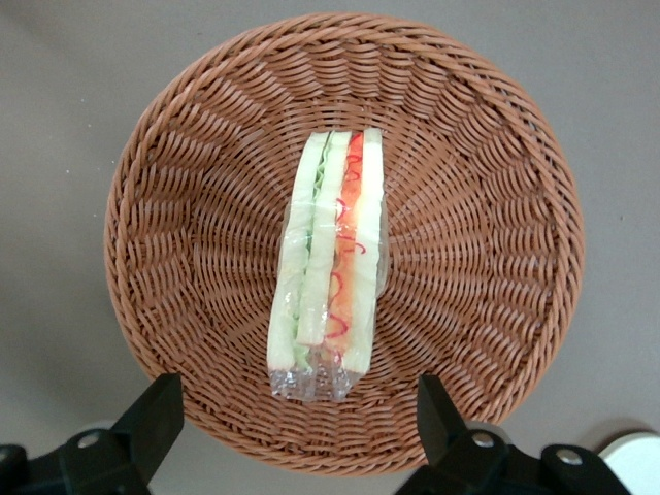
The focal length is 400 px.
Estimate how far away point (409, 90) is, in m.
0.246
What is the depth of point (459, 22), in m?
0.260
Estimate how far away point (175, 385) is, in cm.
14.2
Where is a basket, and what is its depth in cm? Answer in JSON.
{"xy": [187, 206], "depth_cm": 28.2}
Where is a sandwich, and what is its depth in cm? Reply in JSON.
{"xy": [330, 259], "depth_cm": 19.7}
